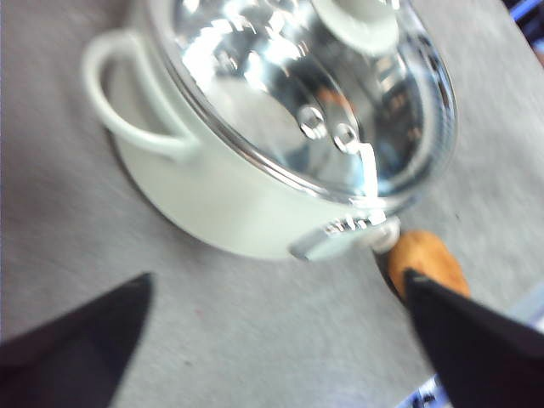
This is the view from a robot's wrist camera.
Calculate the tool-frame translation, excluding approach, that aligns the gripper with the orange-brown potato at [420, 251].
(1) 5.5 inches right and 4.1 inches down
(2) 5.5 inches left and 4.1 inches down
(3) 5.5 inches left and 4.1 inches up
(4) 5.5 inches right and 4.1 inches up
1
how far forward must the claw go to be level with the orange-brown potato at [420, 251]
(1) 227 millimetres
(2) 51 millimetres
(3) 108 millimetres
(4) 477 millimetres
1
